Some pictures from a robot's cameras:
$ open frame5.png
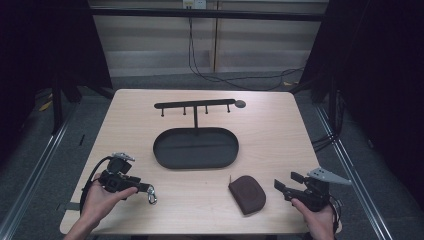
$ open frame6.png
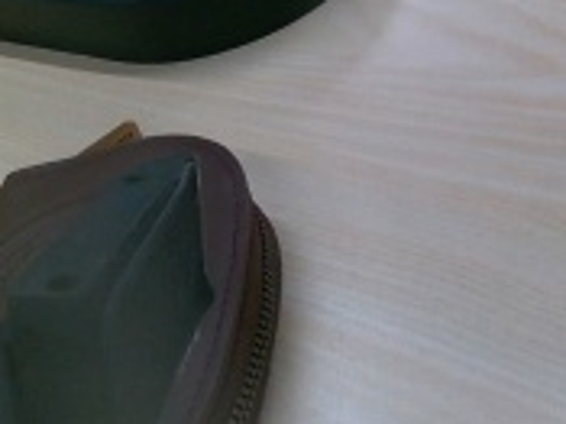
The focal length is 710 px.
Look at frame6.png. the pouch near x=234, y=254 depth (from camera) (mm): 174
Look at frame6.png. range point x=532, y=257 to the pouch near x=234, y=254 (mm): 75
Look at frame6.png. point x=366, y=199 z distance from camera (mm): 204
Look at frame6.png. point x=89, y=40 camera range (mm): 282
